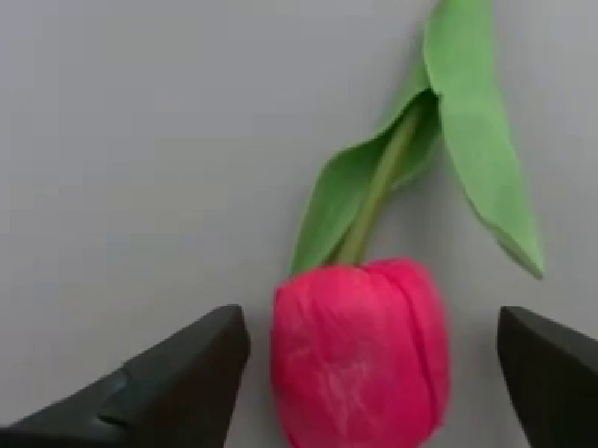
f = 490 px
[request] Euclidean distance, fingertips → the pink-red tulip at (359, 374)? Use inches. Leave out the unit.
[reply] 1.0
